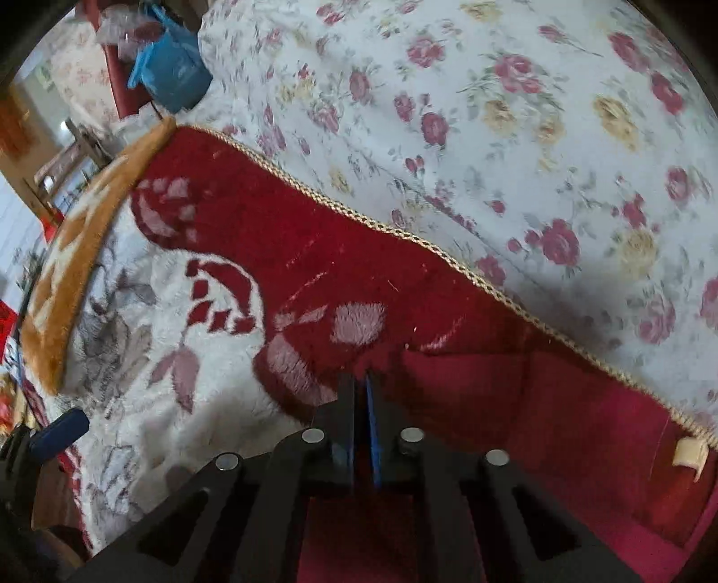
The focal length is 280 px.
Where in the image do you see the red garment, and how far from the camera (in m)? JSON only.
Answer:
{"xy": [516, 404], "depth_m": 0.105}

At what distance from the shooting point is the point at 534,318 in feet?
0.49

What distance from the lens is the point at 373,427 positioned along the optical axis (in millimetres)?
84

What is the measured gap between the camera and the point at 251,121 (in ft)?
0.86

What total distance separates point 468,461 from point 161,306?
0.926 feet

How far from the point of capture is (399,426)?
8.5 cm

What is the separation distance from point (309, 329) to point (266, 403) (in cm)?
4.9

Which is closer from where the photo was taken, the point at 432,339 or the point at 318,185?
the point at 432,339

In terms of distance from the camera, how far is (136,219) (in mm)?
213

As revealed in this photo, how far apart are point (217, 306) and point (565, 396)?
0.818 feet

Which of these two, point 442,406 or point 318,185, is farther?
point 318,185

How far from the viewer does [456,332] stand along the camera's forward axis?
0.15 metres

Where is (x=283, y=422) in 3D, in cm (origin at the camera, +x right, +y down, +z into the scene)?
(-3.7, 5.9, 13.1)

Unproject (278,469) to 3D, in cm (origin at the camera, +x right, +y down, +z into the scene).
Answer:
(-2.0, 4.3, 6.2)

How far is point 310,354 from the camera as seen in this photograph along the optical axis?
14.6 cm

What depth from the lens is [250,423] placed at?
131mm

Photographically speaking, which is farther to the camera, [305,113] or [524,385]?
[305,113]

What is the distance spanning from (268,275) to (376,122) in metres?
0.14
